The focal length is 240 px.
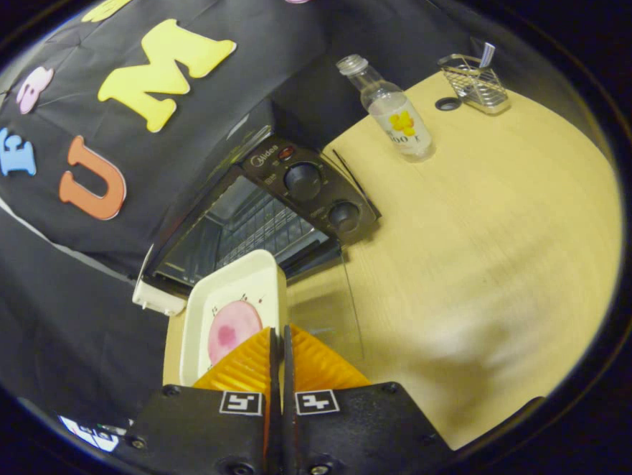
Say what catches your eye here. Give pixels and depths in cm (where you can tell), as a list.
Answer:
- electric oven (275, 205)
- clear bottle (389, 111)
- table (497, 248)
- glass door (328, 298)
- small wire basket (474, 82)
- white tray (232, 312): 18.6 cm

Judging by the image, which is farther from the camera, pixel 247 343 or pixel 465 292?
pixel 465 292

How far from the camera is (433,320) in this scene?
0.653ft

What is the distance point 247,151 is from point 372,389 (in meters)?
0.21

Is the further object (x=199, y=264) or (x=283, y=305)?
(x=199, y=264)

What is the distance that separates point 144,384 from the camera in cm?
62.3

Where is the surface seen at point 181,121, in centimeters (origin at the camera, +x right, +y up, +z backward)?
(-33.2, 34.8, -44.7)

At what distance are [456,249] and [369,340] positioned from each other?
0.15 m

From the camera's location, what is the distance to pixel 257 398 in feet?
0.20

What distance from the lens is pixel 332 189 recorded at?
0.24m

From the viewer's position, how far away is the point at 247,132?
234 millimetres

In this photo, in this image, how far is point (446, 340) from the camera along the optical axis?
177 millimetres

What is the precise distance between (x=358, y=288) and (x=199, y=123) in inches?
22.19

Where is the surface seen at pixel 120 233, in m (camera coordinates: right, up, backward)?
(-0.714, 0.020, -0.625)

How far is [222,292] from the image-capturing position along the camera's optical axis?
0.22 metres

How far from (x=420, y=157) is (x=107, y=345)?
1.36 m

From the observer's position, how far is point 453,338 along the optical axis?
0.570 feet

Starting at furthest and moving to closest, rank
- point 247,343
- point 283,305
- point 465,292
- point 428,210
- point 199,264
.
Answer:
point 199,264 > point 428,210 > point 465,292 > point 283,305 > point 247,343
